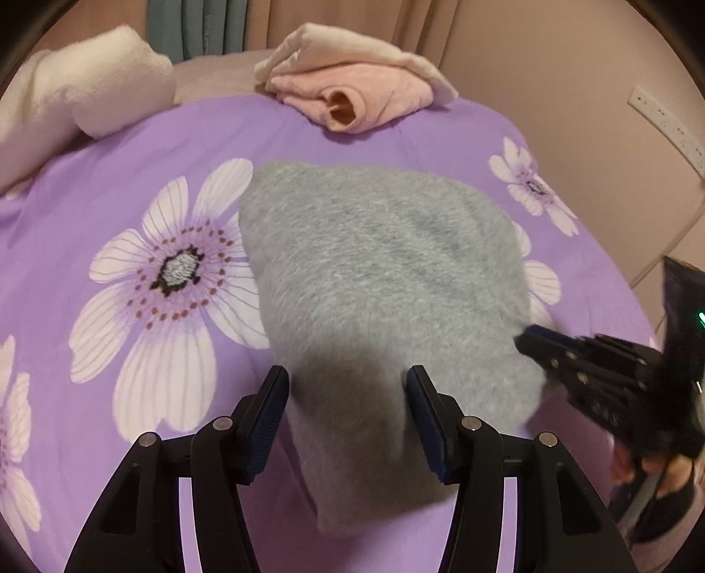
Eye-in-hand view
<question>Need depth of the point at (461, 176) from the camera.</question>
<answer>33.4 cm</answer>
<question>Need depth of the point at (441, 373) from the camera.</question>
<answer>13.8 cm</answer>
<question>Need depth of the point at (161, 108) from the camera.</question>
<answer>22.4 cm</answer>
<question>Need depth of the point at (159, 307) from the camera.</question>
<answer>17.1 cm</answer>
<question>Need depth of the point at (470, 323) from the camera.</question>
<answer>16.7 cm</answer>
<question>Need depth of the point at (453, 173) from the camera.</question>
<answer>33.0 cm</answer>
